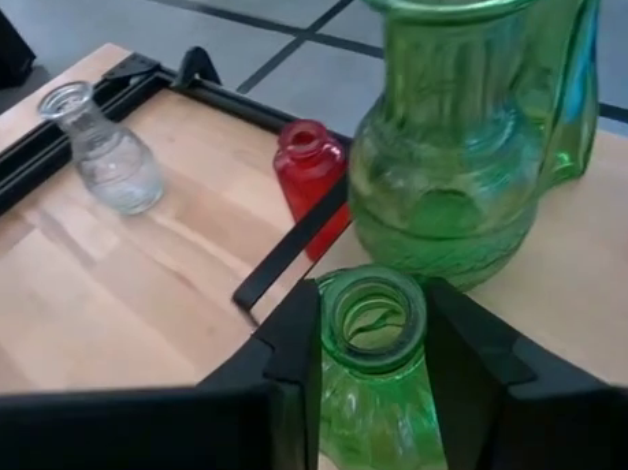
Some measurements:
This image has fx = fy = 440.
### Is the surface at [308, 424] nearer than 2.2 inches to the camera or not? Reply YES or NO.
NO.

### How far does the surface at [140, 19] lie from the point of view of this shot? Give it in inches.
98 inches.

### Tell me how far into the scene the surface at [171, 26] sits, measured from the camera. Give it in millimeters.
2388 millimeters.

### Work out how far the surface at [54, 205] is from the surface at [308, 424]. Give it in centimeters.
53 centimeters.

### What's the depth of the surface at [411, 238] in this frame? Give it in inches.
7 inches.

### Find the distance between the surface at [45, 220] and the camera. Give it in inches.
20 inches.

